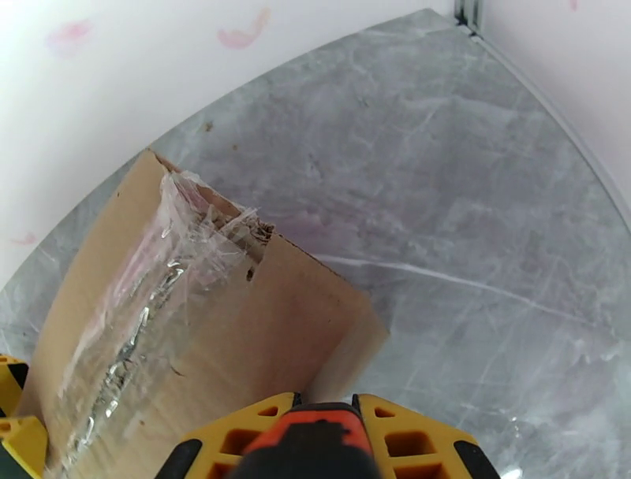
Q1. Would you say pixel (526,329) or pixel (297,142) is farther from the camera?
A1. I think pixel (297,142).

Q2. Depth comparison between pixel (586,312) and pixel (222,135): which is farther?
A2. Pixel (222,135) is the more distant one.

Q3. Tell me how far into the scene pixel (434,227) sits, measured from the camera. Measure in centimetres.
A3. Somewhere near 26.7 cm.

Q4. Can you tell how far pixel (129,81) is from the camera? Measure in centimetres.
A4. It's about 29.5 cm away.

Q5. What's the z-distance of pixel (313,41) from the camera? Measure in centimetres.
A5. Approximately 36.1 cm.

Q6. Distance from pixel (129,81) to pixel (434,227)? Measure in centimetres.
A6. Looks like 35.9 cm.

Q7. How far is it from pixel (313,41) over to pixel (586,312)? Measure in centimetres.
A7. About 42.0 cm apart.

